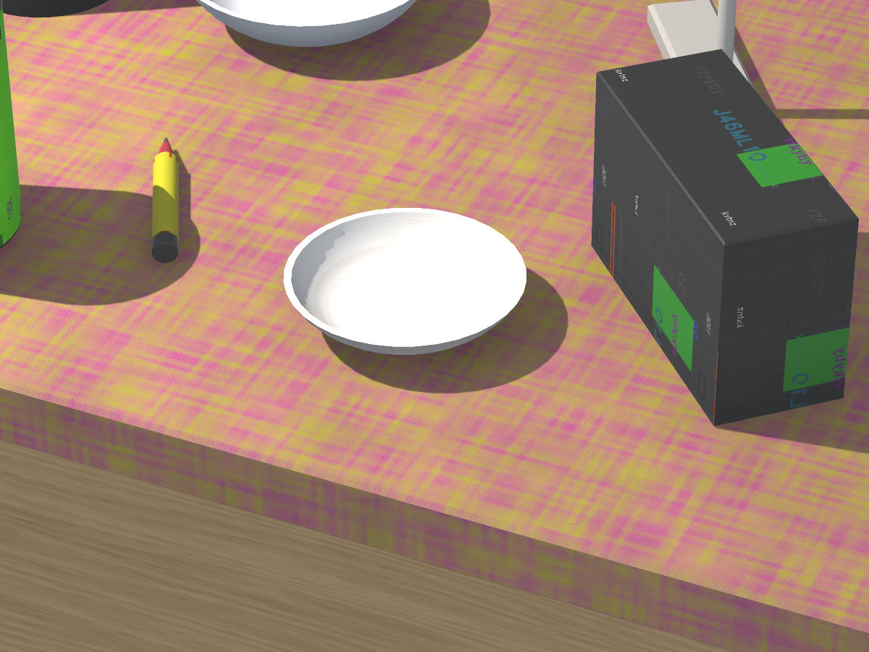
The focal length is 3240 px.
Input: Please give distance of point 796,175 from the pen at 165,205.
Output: roughly 1 ft
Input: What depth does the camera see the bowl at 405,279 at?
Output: 4 ft from the camera.
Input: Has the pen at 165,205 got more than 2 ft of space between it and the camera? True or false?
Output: True
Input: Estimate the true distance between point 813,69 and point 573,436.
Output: ~1 ft
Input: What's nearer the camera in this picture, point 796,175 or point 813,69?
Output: Point 796,175 sits closer.
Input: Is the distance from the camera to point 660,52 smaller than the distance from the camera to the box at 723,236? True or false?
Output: False
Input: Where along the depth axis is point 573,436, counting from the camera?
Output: 4 ft, roughly.
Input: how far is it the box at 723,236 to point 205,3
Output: ~1 ft
